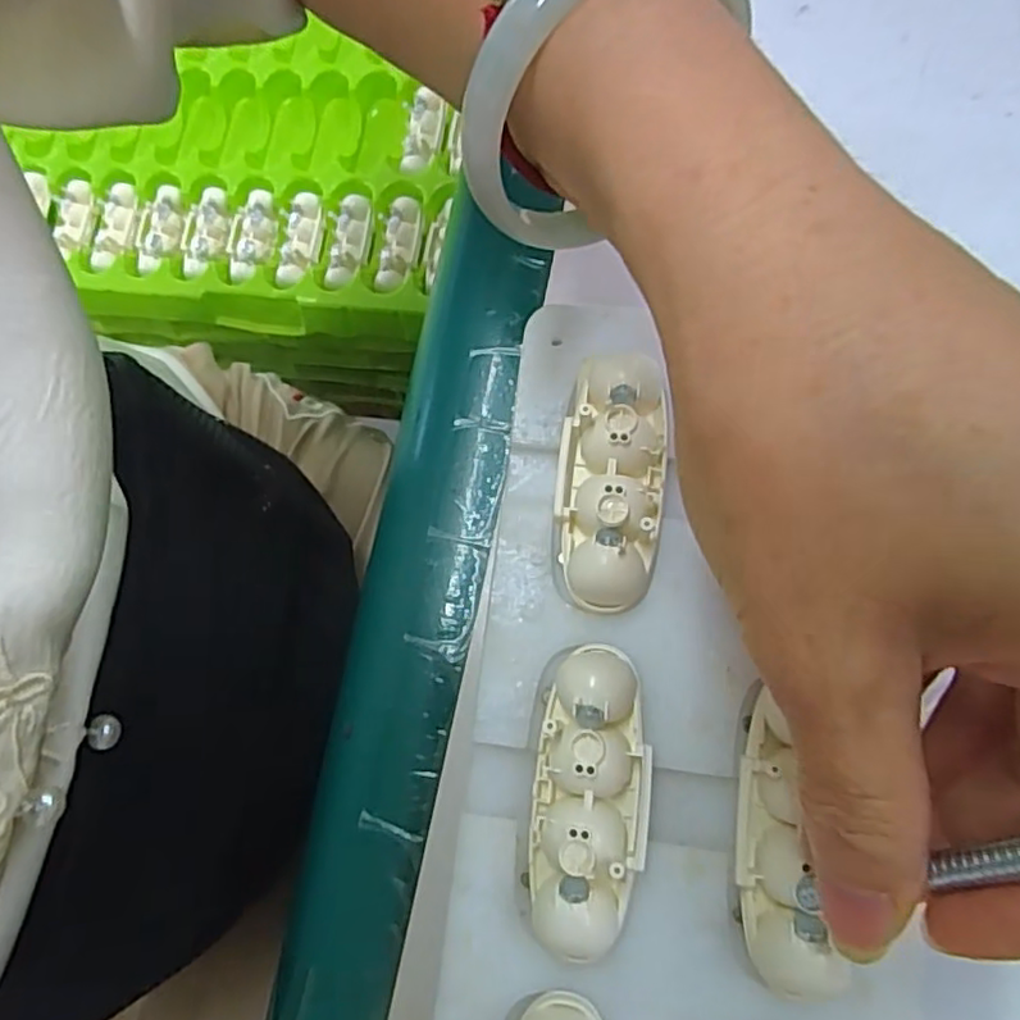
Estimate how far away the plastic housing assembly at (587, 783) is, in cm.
16.4
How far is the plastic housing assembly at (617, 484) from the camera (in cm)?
18.2
